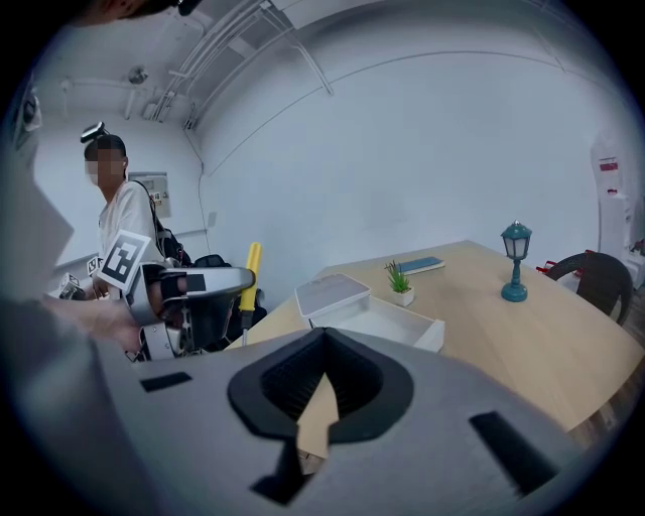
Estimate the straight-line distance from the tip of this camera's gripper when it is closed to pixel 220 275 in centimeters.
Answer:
12.1

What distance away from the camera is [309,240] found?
1.177 meters

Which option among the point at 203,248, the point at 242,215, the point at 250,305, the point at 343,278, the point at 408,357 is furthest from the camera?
the point at 203,248

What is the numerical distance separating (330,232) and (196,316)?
1005 mm

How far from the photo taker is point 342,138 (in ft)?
2.958

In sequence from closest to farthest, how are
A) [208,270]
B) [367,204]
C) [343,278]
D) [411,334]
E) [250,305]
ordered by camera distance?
[208,270] < [250,305] < [411,334] < [343,278] < [367,204]

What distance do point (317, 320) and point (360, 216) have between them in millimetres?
800

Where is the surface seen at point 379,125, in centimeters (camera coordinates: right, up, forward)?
(36.2, 84.2, 78.8)

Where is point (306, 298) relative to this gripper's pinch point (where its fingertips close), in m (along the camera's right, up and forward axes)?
(-0.046, -0.085, 0.355)

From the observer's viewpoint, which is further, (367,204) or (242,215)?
(242,215)

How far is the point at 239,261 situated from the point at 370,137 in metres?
1.694

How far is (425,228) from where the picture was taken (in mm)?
847

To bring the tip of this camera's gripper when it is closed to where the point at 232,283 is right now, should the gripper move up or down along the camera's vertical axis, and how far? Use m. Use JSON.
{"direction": "up", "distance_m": 0.020}

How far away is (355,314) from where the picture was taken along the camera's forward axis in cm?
40.4

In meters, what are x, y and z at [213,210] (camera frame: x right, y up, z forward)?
(-1.365, 0.546, 1.602)

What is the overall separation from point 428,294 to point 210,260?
6.276 ft

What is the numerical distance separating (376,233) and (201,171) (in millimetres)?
2263

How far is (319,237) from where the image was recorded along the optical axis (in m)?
1.139

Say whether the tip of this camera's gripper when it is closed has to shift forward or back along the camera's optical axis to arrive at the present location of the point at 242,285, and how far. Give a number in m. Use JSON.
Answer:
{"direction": "forward", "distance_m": 0.056}

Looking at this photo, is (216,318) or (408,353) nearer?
(408,353)

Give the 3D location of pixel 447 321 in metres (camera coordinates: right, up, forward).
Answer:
(0.292, -0.159, 0.283)

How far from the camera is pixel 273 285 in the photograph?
145.9 cm

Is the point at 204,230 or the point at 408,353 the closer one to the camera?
the point at 408,353

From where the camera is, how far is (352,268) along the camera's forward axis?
93.7 centimetres

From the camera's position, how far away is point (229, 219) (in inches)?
59.43

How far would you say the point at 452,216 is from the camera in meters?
0.763

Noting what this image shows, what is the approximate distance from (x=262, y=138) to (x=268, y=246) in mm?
1007
